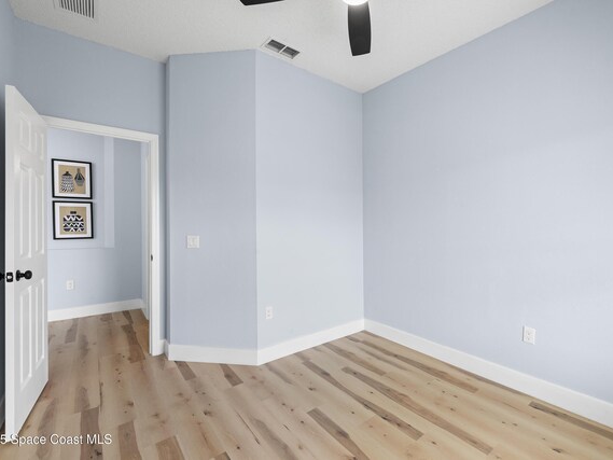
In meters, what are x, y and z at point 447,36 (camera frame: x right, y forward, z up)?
(1.14, 2.43, 1.56)

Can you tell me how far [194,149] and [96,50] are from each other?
111cm

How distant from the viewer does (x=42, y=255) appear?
2.25 metres

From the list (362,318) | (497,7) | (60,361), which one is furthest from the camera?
(362,318)

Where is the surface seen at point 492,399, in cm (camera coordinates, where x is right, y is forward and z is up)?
(133, 214, -120)

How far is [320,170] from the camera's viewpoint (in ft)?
10.4

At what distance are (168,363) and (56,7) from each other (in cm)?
283

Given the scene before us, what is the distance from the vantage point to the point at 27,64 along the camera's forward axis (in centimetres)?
235

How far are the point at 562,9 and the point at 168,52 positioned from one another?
301 centimetres

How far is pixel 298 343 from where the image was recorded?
9.73ft

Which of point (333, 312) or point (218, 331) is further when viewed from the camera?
point (333, 312)

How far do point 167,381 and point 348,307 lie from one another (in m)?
1.89

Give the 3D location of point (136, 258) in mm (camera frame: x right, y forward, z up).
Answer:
(-2399, 4347, -396)

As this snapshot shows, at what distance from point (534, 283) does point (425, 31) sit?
2.09 metres

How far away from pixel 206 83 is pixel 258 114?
1.78 feet

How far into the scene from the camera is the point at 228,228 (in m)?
2.72

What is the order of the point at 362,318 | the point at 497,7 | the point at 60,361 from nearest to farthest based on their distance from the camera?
1. the point at 497,7
2. the point at 60,361
3. the point at 362,318

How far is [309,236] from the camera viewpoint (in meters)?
3.08

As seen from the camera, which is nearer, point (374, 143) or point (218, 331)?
point (218, 331)

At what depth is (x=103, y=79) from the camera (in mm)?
2626

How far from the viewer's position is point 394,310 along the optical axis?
10.4 ft

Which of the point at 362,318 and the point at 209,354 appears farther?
the point at 362,318

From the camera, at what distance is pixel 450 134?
2658 mm
